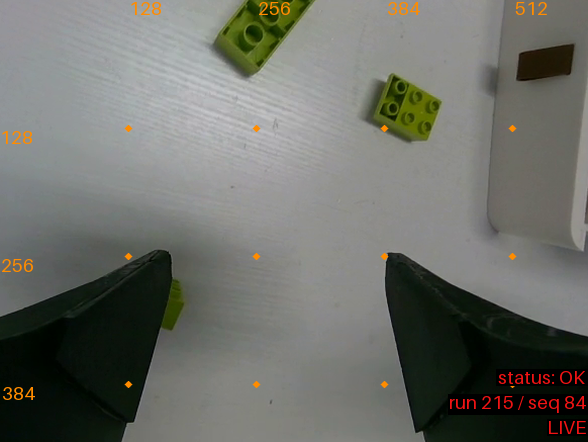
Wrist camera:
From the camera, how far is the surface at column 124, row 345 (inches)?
4.3 inches
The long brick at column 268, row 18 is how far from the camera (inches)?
9.7 inches
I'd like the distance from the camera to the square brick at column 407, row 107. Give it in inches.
11.2 inches
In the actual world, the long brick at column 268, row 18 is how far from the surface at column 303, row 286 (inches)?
7.3 inches
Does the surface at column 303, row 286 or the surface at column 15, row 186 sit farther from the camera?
the surface at column 303, row 286
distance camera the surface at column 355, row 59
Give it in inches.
11.2 inches
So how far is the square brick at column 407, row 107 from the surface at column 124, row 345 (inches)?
9.7 inches
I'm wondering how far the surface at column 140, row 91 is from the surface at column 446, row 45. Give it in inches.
9.2 inches
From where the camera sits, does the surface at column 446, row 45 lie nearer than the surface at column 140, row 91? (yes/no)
no
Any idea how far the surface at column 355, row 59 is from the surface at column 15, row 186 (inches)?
9.3 inches
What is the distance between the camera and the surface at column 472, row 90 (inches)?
12.8 inches
